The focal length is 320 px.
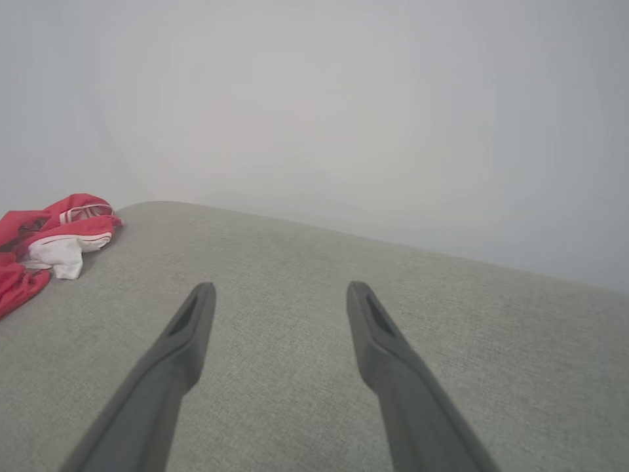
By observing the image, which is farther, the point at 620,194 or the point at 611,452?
the point at 620,194

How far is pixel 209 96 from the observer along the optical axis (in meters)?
0.566

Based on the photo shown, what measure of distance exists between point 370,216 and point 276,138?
204 mm

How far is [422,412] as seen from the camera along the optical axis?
68mm

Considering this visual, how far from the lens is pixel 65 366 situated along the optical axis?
26.1 centimetres

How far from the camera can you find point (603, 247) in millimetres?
436

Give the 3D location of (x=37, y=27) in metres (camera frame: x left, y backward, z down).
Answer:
(0.623, -0.644, -0.475)

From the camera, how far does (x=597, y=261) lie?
0.446 m

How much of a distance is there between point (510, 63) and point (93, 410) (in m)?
0.524

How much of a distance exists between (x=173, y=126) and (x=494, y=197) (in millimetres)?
582

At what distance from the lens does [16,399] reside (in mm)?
242

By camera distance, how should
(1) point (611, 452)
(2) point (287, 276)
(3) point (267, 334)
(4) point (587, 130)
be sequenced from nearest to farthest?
1. (1) point (611, 452)
2. (3) point (267, 334)
3. (2) point (287, 276)
4. (4) point (587, 130)

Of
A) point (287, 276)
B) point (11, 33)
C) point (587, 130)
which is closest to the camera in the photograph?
point (287, 276)

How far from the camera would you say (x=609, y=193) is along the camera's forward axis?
0.406 meters

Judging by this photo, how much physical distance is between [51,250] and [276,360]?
0.340 meters

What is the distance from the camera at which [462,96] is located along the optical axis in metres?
0.415

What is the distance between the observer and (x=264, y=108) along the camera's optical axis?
1.742 feet

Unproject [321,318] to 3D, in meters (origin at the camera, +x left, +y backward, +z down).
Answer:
(-0.006, -0.288, 0.072)

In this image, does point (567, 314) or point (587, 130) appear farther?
point (587, 130)

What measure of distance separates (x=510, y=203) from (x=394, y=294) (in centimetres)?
24.9

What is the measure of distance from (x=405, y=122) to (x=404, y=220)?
0.149m

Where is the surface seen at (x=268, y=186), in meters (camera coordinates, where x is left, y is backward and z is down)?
(0.086, -0.614, -0.094)

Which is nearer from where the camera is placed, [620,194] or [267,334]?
[267,334]
